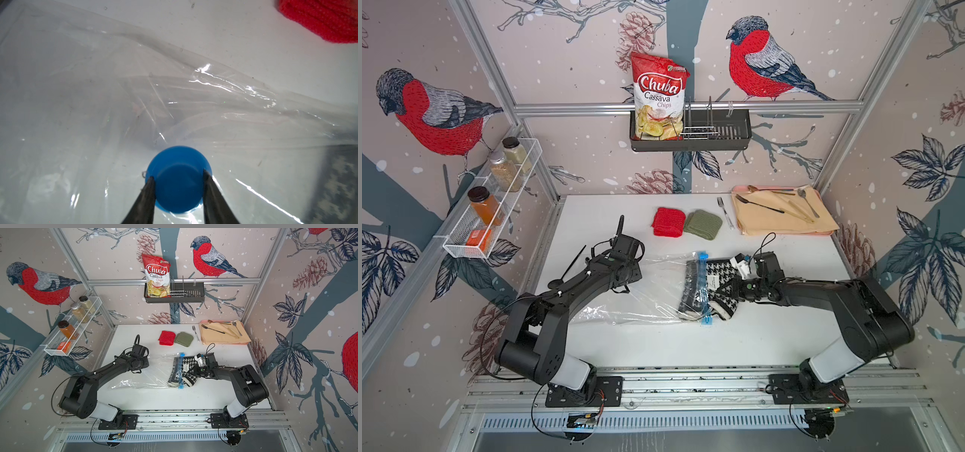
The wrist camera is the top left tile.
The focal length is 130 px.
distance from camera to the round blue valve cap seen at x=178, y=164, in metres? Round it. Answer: 0.08 metres
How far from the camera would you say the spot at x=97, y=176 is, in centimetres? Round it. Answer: 14 centimetres
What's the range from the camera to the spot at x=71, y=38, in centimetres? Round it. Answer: 13 centimetres
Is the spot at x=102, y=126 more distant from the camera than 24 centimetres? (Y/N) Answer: N
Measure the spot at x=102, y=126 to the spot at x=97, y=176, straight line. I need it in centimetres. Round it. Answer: 5 centimetres
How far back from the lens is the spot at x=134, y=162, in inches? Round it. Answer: 6 inches
